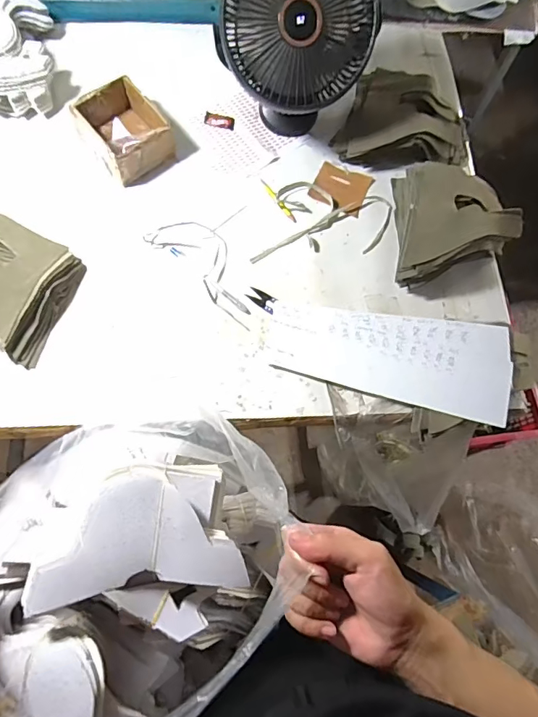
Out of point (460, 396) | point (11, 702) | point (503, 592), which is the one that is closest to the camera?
point (11, 702)

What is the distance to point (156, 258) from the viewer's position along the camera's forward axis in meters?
0.672

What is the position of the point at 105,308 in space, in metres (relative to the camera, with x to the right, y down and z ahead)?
(-0.227, -0.070, 0.647)

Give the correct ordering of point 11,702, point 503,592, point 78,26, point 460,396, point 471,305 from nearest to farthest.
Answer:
point 11,702, point 460,396, point 471,305, point 78,26, point 503,592

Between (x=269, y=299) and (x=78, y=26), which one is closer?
(x=269, y=299)

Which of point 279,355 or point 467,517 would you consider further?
point 467,517

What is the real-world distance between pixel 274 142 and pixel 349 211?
173 millimetres

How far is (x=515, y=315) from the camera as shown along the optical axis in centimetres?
169.7

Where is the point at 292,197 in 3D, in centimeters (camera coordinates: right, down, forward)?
(3.6, -24.6, 71.4)

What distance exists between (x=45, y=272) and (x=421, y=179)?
519 millimetres

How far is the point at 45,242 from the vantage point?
62.8 centimetres

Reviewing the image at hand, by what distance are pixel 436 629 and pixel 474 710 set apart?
55mm

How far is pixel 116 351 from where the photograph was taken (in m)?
0.635

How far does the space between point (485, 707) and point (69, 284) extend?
24.85 inches

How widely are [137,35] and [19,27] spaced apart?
0.190 m

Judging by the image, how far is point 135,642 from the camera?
0.436 meters

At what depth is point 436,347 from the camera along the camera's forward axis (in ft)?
2.046

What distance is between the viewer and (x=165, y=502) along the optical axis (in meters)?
0.397

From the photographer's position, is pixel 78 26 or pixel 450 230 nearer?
pixel 450 230

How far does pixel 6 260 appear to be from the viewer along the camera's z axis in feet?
2.039

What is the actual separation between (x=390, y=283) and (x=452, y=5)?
1043 mm

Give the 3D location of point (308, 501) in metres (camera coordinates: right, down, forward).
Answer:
(0.117, 0.420, 1.372)

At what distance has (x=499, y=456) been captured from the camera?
1490 mm
